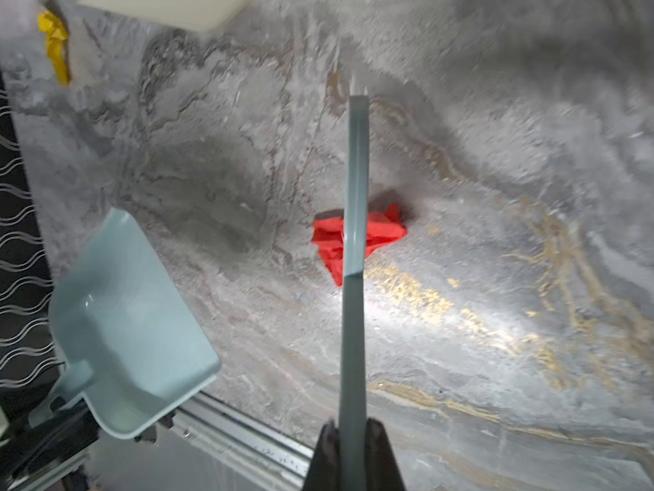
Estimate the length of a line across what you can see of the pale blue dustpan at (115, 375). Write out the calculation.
Real size ≈ 12.3 cm
Edge pixels: (59, 282), (147, 427)
Apparent size = √((147 - 59)² + (427 - 282)²) = 170 px
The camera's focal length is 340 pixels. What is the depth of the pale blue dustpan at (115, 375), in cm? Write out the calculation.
Depth = focal length · real size / apparent size = 340 · 12.3 / 170 = 24.6 cm
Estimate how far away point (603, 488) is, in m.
0.23
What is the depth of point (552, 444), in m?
0.24
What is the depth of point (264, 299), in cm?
35.2
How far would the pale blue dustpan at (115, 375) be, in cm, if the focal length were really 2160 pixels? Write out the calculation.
Depth = focal length · real size / apparent size = 2160 · 12.3 / 170 = 156.3 cm
